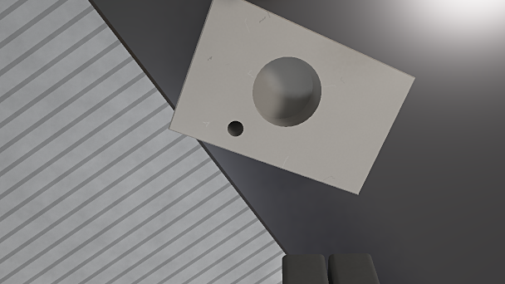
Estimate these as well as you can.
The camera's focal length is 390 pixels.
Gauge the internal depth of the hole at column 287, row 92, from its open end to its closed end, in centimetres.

1.6

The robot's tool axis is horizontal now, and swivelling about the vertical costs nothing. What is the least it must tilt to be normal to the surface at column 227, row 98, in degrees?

90

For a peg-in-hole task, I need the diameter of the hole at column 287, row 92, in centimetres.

2.8

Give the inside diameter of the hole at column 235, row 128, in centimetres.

0.6

